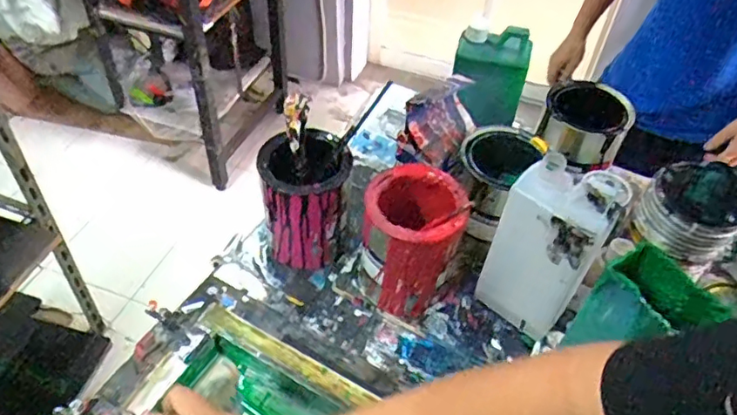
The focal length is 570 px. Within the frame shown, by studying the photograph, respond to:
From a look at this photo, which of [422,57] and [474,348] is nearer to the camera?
[474,348]

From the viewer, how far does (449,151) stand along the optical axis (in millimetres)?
694

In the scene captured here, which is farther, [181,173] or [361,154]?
[181,173]

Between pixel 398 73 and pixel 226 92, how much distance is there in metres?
0.901

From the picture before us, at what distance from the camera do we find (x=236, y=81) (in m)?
1.947

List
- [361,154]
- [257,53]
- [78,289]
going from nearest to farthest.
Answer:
[361,154] < [78,289] < [257,53]

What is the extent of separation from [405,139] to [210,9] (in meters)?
1.138

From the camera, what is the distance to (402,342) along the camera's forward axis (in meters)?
0.669

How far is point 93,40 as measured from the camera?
1.881 metres

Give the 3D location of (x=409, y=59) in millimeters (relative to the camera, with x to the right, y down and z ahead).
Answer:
(183, -652, 2498)

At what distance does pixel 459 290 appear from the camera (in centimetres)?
68.8

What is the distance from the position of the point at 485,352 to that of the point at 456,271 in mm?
99

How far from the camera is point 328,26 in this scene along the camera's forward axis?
2244 millimetres

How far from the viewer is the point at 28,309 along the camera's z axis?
5.262 feet

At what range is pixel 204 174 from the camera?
2.011 meters

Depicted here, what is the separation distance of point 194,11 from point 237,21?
225 millimetres

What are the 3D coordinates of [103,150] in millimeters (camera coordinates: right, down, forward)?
(-951, -205, 2030)

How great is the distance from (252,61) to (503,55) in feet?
4.666

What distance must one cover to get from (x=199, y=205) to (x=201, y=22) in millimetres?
713

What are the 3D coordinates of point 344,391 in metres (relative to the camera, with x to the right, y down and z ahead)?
(-0.025, 0.188, 0.579)

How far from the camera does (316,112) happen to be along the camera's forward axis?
2.344 metres

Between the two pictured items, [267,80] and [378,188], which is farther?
[267,80]

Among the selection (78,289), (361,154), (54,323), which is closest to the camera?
(361,154)
